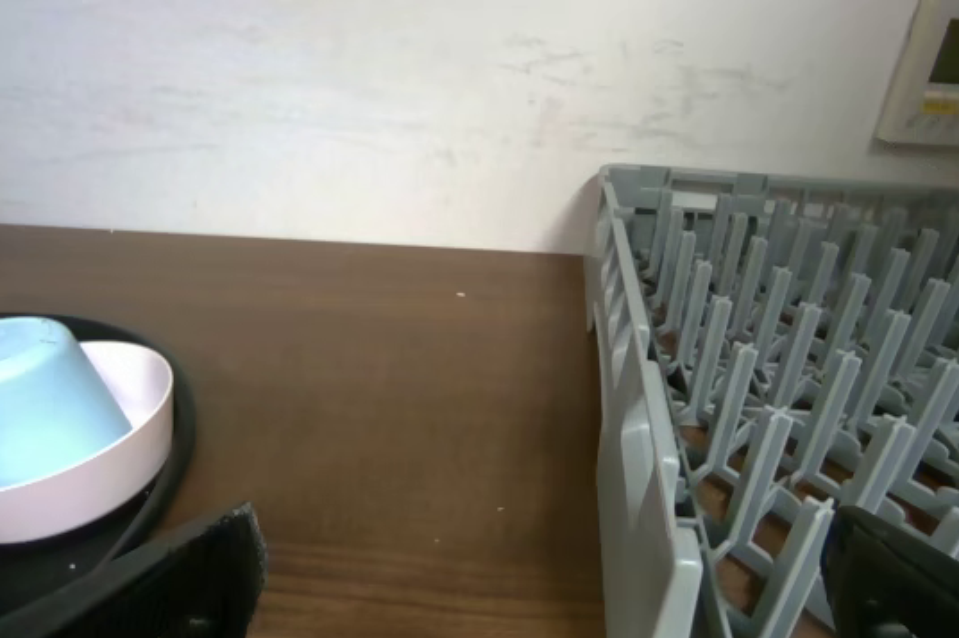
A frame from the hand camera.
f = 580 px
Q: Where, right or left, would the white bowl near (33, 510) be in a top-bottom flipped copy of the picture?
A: left
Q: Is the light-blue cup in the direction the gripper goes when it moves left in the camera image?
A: yes
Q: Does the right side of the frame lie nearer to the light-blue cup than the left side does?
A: no
